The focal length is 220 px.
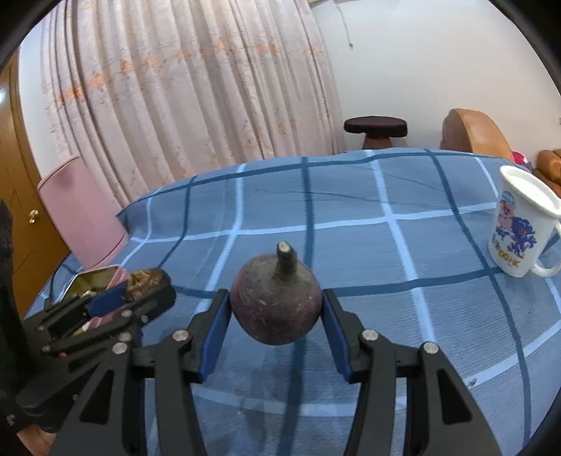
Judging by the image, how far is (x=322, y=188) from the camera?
29.1 cm

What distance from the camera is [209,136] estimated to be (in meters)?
1.116

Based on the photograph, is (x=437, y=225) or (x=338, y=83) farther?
(x=338, y=83)

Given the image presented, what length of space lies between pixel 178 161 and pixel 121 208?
0.401 meters

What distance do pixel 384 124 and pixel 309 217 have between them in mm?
1788

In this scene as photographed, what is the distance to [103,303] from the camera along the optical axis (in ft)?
0.417

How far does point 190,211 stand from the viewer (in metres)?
0.350

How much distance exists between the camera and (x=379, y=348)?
66 millimetres

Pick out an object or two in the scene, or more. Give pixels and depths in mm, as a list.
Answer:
- purple mangosteen (276, 305): 94 mm

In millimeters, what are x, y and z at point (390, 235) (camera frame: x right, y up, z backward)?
(133, 5, -221)

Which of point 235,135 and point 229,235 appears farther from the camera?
point 235,135

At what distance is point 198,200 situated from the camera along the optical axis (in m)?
0.349

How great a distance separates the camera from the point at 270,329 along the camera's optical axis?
9.6cm

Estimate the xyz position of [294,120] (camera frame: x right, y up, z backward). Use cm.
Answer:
(17.5, 101.7, -161.3)

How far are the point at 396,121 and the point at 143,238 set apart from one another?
2100mm

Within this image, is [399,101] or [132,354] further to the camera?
[399,101]

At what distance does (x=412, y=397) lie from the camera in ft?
0.171

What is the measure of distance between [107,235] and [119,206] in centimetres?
64.1
